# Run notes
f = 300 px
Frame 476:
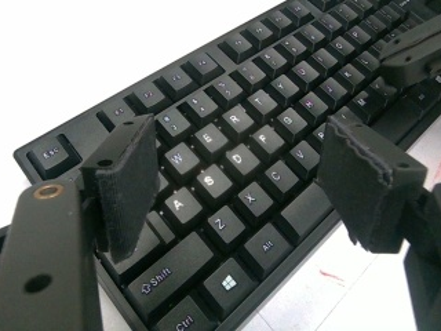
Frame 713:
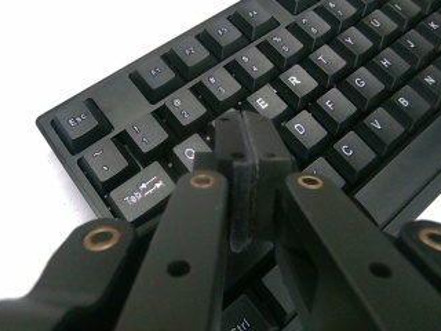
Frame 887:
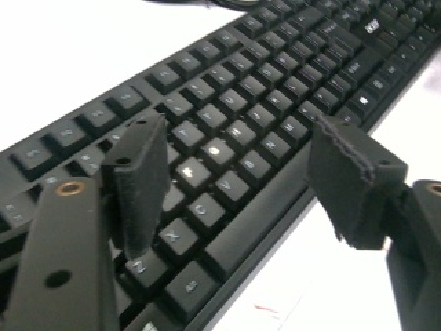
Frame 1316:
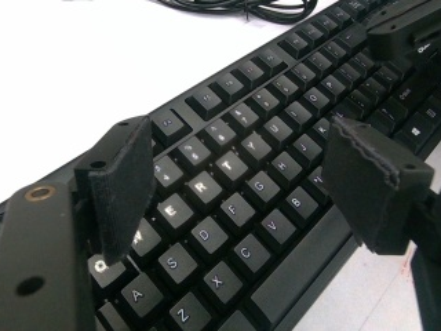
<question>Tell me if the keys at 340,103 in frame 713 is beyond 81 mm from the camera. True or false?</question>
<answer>true</answer>
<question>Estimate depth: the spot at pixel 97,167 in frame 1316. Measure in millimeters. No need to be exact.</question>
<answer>approx. 80 mm</answer>
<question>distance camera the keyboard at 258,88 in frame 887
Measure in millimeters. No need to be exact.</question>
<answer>approx. 190 mm</answer>
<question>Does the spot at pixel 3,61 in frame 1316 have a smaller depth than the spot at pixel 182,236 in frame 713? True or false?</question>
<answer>false</answer>
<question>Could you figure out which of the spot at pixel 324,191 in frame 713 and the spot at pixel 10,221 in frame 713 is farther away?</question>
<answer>the spot at pixel 10,221 in frame 713</answer>
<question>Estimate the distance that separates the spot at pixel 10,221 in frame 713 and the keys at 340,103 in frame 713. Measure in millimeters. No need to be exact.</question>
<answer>approx. 147 mm</answer>
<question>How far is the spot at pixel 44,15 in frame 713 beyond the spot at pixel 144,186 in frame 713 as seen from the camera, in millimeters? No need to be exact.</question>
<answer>approx. 54 mm</answer>
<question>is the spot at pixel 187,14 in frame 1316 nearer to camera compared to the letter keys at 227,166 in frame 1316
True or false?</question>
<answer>false</answer>
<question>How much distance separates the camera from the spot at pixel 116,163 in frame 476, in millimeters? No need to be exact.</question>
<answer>approx. 78 mm</answer>
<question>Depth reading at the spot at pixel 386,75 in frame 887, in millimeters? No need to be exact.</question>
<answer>approx. 223 mm</answer>
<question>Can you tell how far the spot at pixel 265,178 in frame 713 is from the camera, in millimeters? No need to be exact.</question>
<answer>approx. 86 mm</answer>
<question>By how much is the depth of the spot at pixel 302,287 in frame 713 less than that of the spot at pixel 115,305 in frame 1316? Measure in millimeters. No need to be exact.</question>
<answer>48 mm</answer>
